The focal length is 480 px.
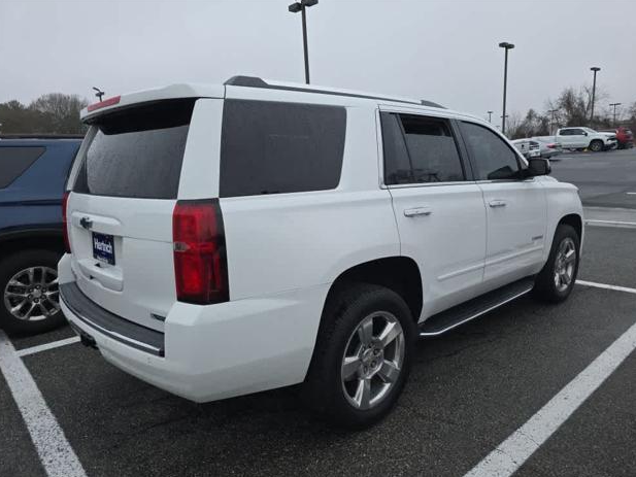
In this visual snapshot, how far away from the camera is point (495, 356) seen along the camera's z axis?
366 cm

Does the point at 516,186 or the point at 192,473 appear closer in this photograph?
the point at 192,473

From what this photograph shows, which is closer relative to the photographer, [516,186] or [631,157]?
[516,186]

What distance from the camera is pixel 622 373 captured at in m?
3.34

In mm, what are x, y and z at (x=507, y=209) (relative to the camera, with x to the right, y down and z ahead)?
(1503, -229, 3785)

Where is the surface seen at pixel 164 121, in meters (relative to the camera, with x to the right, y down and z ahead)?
(-0.76, -0.58, 2.37)

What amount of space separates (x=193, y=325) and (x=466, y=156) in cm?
248

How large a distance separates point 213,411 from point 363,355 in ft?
3.47

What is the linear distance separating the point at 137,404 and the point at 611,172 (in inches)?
921

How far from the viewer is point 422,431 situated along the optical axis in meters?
2.72

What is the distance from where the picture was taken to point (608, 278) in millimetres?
5727

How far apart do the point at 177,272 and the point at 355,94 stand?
1.54 metres

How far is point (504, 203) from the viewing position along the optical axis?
373cm

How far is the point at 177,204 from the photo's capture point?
208 centimetres

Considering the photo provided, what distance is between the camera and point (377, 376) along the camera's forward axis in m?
2.88

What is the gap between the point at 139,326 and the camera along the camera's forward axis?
94.3 inches

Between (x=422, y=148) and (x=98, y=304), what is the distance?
2.23 m

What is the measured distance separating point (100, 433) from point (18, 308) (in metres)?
2.10

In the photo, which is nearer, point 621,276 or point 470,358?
point 470,358

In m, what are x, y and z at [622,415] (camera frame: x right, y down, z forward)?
(1.80, 1.05, 2.82)

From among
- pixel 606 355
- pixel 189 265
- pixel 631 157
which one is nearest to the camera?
pixel 189 265

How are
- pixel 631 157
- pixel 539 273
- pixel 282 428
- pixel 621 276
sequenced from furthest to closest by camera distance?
pixel 631 157 → pixel 621 276 → pixel 539 273 → pixel 282 428

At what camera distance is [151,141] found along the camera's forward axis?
2413 mm
